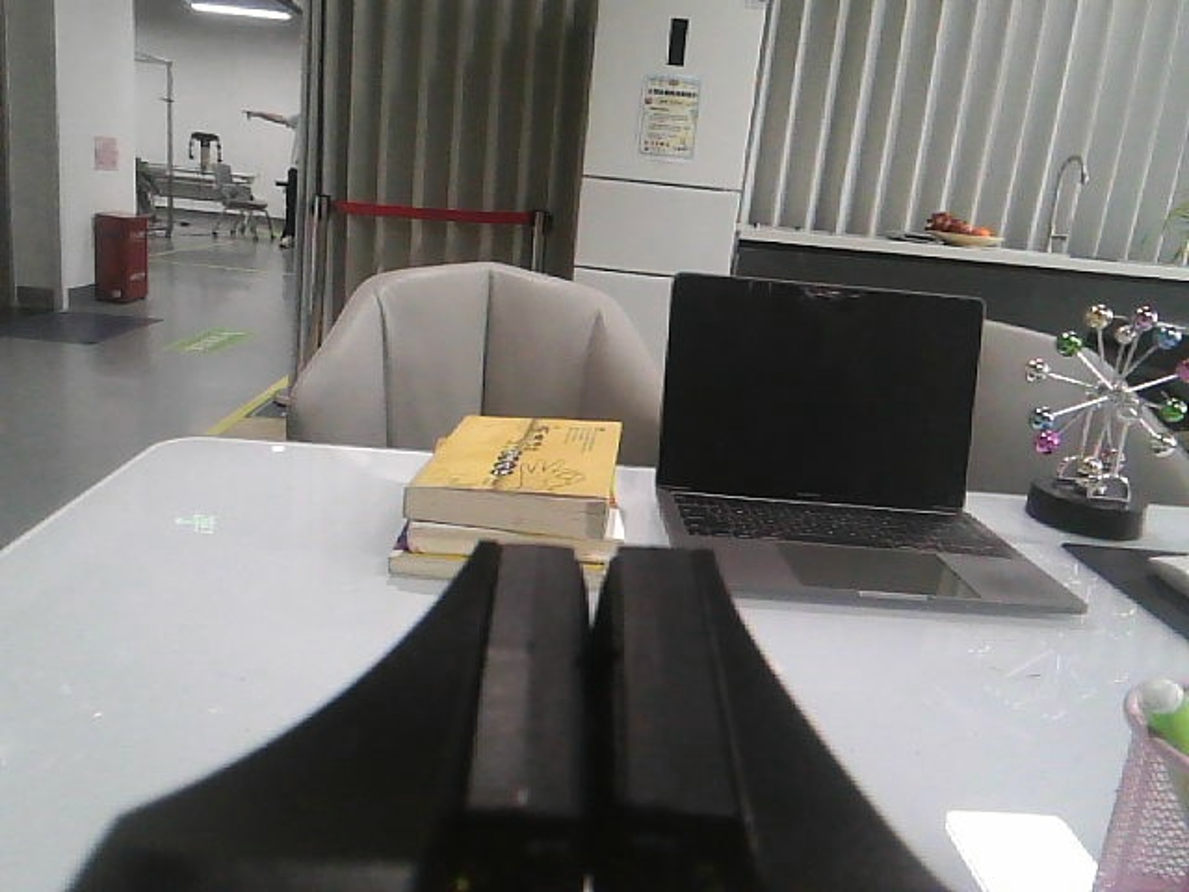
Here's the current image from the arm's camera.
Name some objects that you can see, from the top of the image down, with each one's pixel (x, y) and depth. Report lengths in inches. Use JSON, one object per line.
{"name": "beige chair", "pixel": [409, 354], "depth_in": 46.4}
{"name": "laptop", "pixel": [816, 437], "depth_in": 34.0}
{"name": "beige chair", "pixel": [1004, 458], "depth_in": 44.5}
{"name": "yellow book", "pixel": [550, 476], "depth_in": 26.7}
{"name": "colorful ball desk ornament", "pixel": [1089, 493], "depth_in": 35.3}
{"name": "yellow book", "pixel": [422, 565], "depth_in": 25.4}

